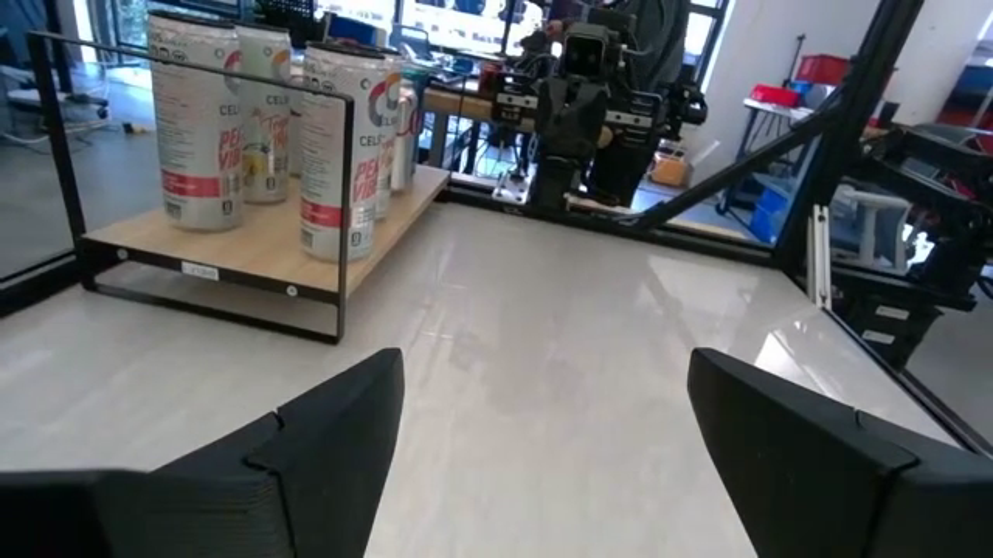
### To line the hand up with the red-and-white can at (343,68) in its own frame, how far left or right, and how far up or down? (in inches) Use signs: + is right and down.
[-4.6, -3.0]

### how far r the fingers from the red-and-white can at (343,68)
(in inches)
11.8

